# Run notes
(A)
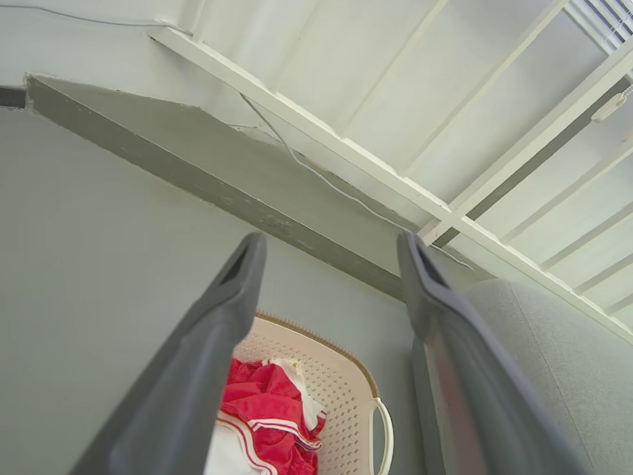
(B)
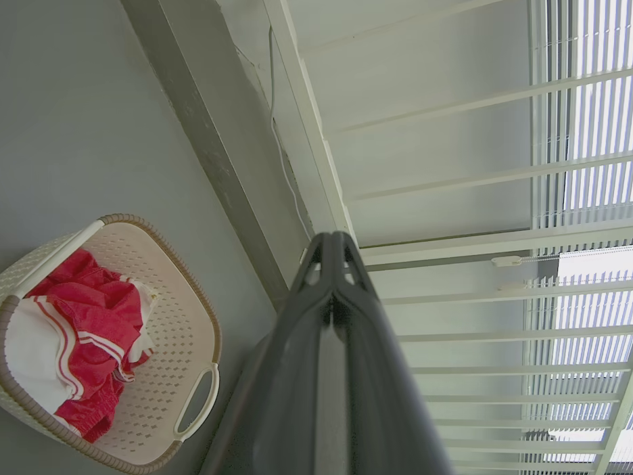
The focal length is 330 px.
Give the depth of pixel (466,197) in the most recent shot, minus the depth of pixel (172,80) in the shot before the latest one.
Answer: 19.5 centimeters
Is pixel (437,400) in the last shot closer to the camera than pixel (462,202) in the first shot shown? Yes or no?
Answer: No
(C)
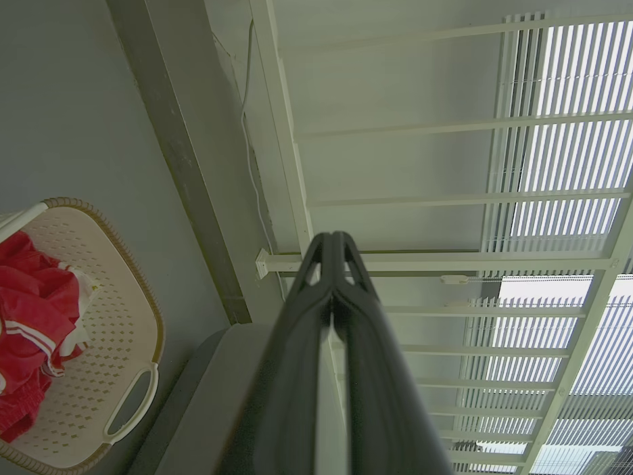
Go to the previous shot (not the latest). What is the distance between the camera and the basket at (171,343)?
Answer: 49.5 centimeters
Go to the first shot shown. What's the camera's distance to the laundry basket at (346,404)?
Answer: 50.1 centimeters
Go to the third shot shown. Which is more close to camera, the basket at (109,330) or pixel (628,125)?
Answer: The basket at (109,330)
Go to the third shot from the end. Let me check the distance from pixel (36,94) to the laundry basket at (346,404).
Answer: 77.5 centimeters
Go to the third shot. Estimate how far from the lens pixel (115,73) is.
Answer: 54.5 centimeters
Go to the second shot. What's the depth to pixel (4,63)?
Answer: 36.8 centimeters
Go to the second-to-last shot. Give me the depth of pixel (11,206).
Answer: 37.0 centimeters
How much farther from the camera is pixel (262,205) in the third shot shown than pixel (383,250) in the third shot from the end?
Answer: 13.4 centimeters
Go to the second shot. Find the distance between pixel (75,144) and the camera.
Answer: 44.7 centimeters
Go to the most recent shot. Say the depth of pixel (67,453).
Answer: 35.4 centimeters
